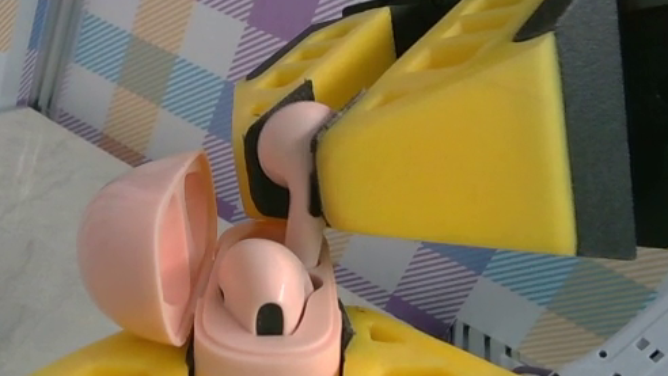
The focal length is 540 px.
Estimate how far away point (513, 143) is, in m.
0.076
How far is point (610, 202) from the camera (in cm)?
8.8
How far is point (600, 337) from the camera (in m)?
0.674
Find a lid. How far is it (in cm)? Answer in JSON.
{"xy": [150, 227], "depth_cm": 6.6}
